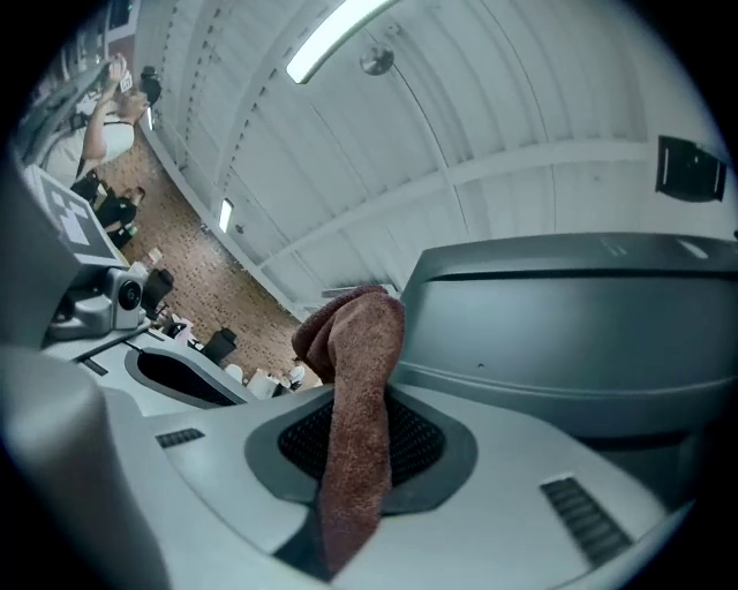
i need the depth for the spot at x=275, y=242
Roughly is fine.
The camera is 276cm from the spot at x=275, y=242.
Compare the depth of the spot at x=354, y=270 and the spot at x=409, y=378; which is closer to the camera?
Pretty sure it's the spot at x=409, y=378.
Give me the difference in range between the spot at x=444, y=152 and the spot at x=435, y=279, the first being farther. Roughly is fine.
Depth difference is 75cm.
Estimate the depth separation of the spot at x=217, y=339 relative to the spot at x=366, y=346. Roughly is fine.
237cm behind.
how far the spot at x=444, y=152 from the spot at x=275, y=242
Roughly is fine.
Roughly 282cm in a straight line.
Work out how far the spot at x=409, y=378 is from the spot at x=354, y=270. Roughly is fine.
About 234cm.
